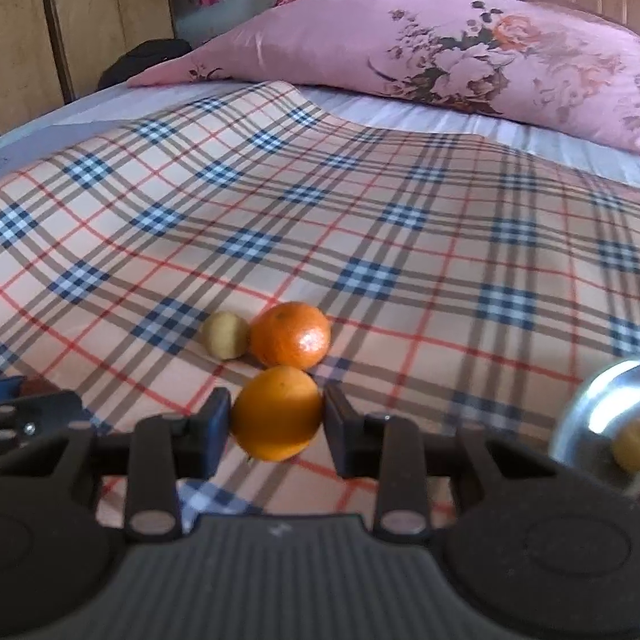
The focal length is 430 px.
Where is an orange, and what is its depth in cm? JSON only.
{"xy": [276, 414], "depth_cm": 12.8}
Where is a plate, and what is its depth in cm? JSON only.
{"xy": [623, 398], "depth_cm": 16.9}
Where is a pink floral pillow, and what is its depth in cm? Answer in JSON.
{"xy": [410, 38], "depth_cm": 61.3}
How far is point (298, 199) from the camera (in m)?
0.402
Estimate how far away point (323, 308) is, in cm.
28.2
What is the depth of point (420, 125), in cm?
59.6
